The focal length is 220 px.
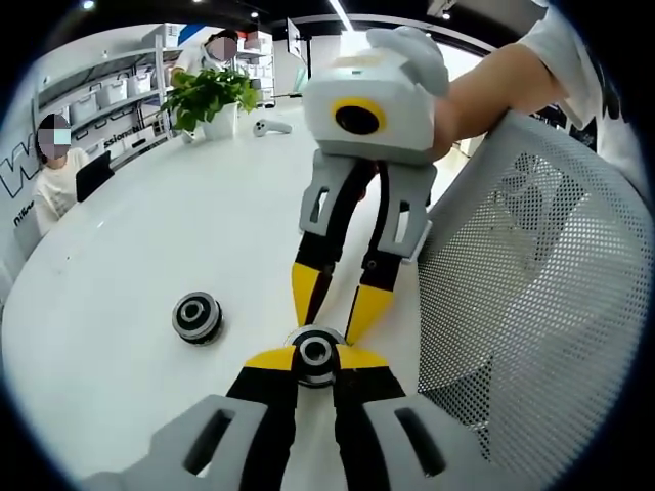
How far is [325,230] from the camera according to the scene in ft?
0.465

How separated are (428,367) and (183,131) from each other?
3.358ft

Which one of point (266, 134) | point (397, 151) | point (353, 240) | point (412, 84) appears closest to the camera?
point (412, 84)

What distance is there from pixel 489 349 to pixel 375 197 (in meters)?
0.245

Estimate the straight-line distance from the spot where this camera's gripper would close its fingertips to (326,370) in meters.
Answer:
0.017

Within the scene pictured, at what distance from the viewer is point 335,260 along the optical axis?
0.152 m

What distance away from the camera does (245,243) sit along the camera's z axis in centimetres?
22.5

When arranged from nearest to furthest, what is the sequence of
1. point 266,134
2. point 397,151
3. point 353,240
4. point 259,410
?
1. point 259,410
2. point 397,151
3. point 353,240
4. point 266,134

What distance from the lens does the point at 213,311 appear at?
0.141m

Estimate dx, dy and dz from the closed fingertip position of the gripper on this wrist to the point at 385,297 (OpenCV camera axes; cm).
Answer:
(3.3, -3.0, 0.8)

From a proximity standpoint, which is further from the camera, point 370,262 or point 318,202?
point 318,202

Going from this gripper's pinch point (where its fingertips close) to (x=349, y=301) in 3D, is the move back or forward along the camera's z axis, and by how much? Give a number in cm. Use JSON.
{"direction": "forward", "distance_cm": 5.9}

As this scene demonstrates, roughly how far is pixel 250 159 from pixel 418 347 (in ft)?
1.548

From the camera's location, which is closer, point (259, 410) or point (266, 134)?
point (259, 410)

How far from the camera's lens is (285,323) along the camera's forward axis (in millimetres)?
157

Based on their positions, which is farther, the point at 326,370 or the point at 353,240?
the point at 353,240

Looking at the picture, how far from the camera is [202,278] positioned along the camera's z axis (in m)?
0.186

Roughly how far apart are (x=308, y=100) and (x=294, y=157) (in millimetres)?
368

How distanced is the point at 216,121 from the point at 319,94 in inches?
29.17

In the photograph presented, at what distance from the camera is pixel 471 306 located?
5.61 inches

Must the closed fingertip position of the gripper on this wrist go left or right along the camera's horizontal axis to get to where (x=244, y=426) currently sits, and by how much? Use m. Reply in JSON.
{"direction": "left", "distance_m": 0.027}

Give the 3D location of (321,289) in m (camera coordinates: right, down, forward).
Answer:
(-0.002, 0.028, 0.148)

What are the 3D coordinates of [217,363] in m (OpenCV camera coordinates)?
(-0.078, 0.084, 0.128)

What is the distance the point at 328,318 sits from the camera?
0.162 m

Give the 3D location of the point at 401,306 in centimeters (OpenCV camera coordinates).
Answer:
(6.5, 4.8, 17.0)

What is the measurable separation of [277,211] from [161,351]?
21.1 centimetres

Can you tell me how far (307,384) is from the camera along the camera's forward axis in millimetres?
117
